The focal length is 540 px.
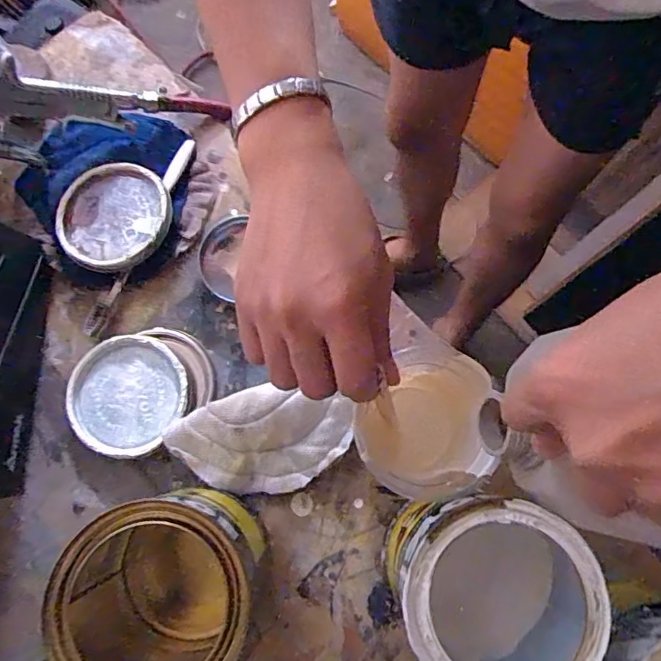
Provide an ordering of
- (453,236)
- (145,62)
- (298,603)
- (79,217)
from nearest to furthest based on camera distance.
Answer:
(298,603), (79,217), (145,62), (453,236)

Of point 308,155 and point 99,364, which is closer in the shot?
point 308,155

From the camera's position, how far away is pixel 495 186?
730 mm

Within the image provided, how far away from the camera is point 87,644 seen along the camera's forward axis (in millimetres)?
348

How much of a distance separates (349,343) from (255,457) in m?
0.178

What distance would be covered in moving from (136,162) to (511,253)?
51.7cm

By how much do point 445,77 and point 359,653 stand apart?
0.638 m

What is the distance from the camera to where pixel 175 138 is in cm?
47.6

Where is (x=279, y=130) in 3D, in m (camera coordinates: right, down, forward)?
(-0.027, -0.105, 0.281)

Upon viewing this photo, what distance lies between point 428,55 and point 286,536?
49.5 cm

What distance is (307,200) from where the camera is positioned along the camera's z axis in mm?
272

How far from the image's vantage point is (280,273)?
10.43 inches

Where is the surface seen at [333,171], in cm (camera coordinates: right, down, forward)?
(0.2, -8.2, 27.6)

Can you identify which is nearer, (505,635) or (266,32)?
(266,32)

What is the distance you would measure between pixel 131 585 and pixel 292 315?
24.5cm

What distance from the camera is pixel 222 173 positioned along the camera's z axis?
47.4 centimetres

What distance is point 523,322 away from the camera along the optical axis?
1.101 m

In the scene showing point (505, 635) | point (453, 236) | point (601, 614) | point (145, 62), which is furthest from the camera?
point (453, 236)

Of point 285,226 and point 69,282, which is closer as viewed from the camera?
point 285,226

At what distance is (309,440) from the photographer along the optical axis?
404 mm

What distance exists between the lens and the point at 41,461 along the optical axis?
41.6 centimetres

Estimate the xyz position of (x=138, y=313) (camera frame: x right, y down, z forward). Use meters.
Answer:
(-0.158, -0.014, 0.443)

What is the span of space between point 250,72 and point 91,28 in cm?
32.0
